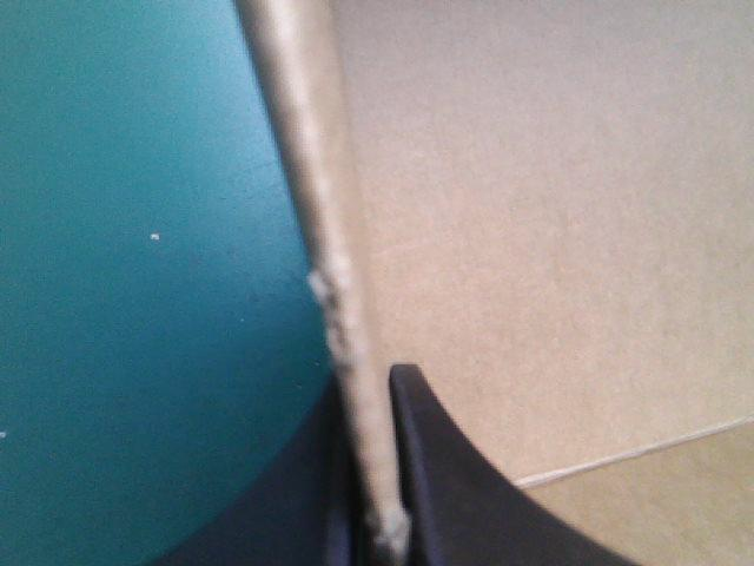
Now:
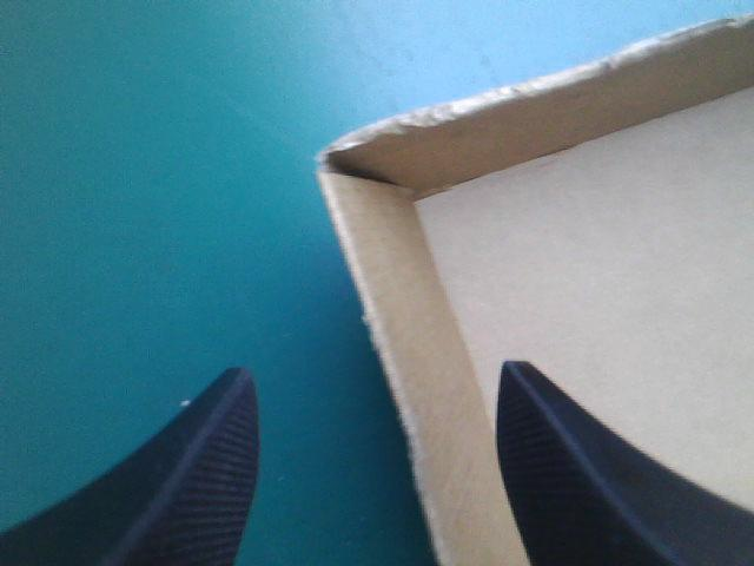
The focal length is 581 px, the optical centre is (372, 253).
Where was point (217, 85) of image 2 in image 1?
out of view
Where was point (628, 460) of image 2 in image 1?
on the gripper
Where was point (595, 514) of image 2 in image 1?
on the gripper
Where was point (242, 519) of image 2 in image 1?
on the gripper
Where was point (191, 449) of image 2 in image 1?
on the gripper
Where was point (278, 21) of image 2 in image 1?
out of view
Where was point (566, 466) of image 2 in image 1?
on the gripper
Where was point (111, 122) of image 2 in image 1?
out of view
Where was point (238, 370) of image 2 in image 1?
on the gripper
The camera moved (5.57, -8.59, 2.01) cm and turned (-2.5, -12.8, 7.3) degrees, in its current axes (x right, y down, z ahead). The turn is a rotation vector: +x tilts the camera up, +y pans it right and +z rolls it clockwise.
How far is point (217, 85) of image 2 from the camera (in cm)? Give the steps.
In image 1: out of view, so can't triangulate
Depth ≈ 27.7 cm
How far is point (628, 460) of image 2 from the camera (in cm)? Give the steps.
In image 1: it moves with the camera, so can't triangulate
Depth ≈ 8.1 cm
